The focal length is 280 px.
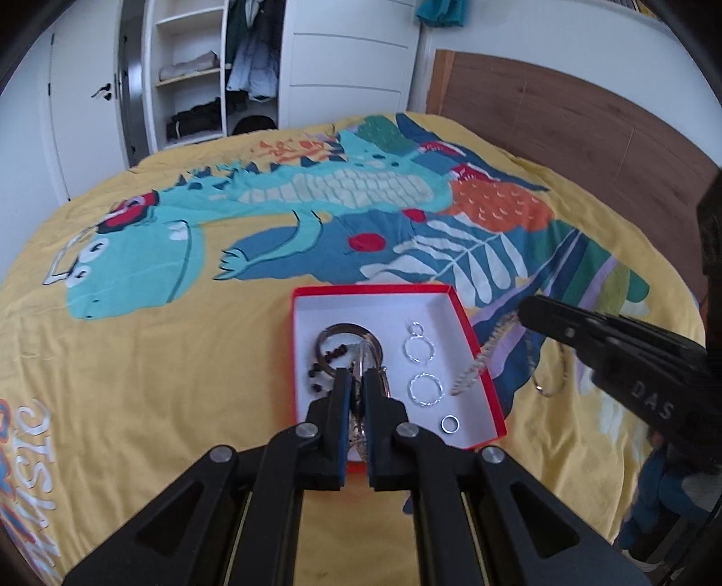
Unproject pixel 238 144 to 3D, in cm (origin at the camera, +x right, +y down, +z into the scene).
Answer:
(-42.5, -56.7, 80.3)

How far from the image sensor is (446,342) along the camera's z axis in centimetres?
33.2

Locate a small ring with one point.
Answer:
(450, 424)

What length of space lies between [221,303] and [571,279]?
1.861 feet

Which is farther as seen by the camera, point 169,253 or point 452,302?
point 169,253

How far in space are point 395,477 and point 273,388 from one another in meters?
0.234

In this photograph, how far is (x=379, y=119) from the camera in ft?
2.787

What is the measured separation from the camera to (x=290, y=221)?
47.0 centimetres

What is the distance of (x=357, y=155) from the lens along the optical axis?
75.4 cm

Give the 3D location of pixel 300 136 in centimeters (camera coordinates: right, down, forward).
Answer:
(-20.6, -60.4, 85.5)

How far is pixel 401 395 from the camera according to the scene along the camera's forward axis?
284 mm

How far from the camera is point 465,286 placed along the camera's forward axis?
399 mm

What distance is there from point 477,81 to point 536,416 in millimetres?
1252

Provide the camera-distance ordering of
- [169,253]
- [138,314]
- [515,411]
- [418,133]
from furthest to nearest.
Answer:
[418,133]
[169,253]
[138,314]
[515,411]

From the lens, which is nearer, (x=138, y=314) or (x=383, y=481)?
(x=383, y=481)

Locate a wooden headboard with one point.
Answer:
[564, 117]

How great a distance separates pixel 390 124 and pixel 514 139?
0.480m

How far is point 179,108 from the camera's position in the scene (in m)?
1.090

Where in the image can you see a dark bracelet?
[336,330]

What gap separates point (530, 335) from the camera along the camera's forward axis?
333mm

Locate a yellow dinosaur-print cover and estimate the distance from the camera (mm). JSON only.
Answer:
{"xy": [181, 361], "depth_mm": 275}

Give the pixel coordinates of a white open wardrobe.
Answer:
[203,81]

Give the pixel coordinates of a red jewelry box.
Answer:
(479, 343)
